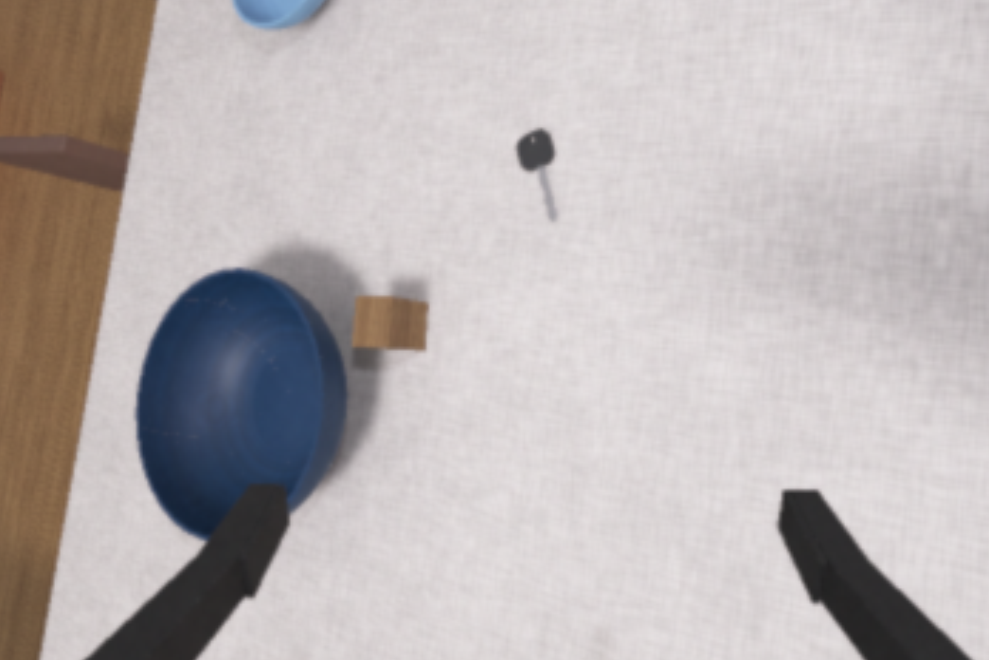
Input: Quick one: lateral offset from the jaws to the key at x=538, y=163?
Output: Right by 1 mm.
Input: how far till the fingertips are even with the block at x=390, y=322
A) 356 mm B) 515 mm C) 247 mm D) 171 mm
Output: C
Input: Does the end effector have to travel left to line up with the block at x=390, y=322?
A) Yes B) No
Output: A
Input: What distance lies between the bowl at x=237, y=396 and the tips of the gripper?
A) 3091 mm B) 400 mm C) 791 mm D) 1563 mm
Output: B
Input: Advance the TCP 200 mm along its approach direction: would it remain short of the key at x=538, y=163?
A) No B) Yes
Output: B
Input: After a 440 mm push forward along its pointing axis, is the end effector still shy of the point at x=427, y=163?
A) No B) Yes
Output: A
